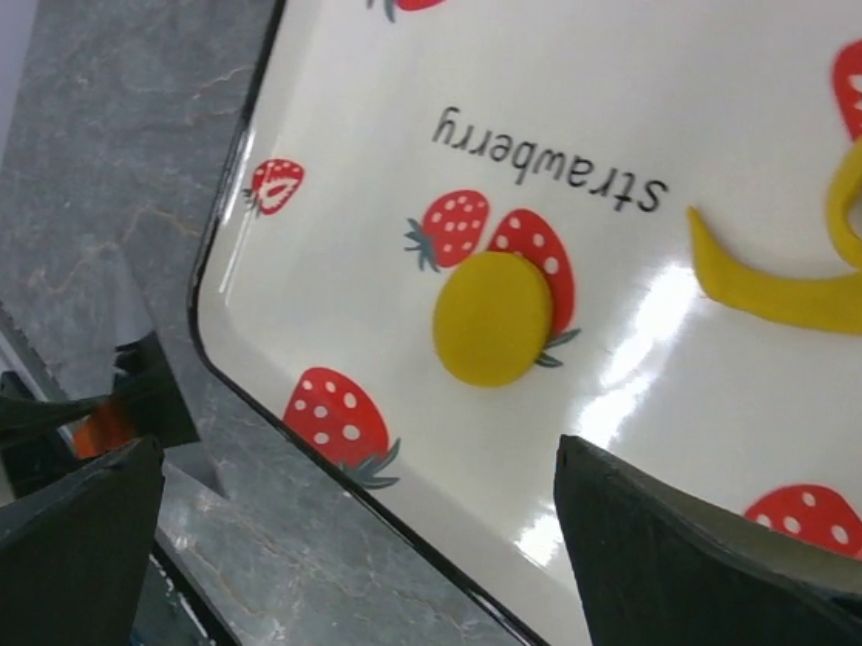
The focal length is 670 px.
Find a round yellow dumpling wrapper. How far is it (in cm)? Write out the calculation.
Position in the image: (495, 297)
Opposite edges: (482, 385), (501, 253)
Size in pixels = √((501 − 482)² + (385 − 253)²) = 133 px
Real size ≈ 5.3 cm
Distance = focal length × real size / size in pixels = 670 × 5.3 / 133 = 26.7 cm
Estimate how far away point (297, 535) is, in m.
0.35
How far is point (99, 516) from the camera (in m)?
0.11
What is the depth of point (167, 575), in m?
0.43
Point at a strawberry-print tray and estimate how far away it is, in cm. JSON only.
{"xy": [473, 124], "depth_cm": 28.1}
